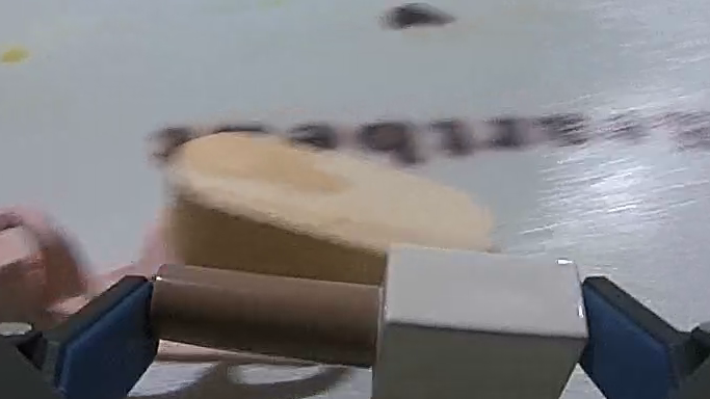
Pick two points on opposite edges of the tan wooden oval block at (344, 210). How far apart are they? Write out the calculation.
Physical size ≈ 8.5 cm
Endpoints: (168, 195), (492, 224)
Size in pixels = √((492 - 168)² + (224 - 195)²) = 325 px
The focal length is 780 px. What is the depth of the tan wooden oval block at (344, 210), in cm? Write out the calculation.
Distance = focal length · physical size / size in pixels = 780 · 8.5 / 325 = 20.4 cm
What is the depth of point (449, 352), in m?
0.128
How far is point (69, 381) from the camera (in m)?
0.101
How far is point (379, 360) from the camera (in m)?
0.130
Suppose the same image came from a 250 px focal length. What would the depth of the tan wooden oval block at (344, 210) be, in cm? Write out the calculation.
Distance = focal length · physical size / size in pixels = 250 · 8.5 / 325 = 6.5 cm
